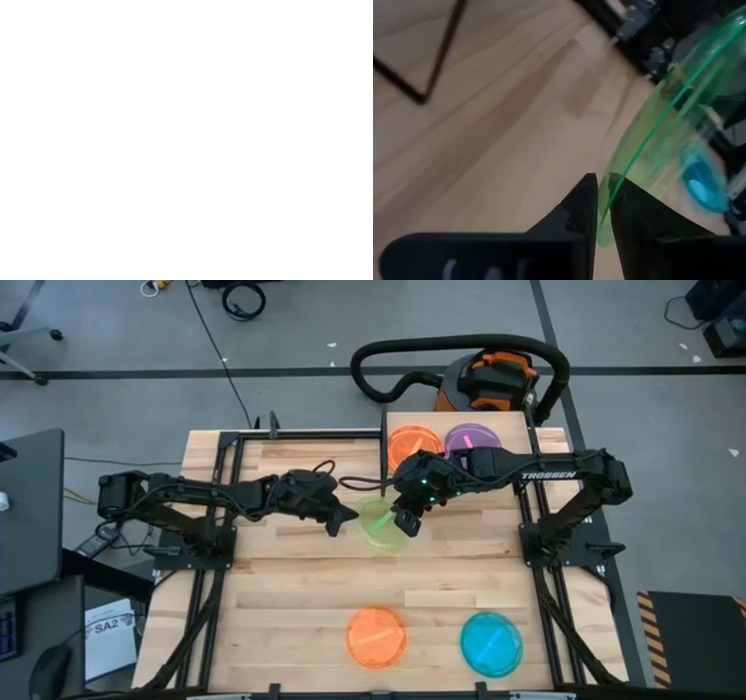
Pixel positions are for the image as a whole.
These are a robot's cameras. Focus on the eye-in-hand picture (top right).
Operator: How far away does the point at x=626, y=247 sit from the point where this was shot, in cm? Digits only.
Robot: 7.8
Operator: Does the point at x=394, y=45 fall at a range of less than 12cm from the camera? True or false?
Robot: False.
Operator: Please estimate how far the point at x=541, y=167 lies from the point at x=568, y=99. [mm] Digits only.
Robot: 122
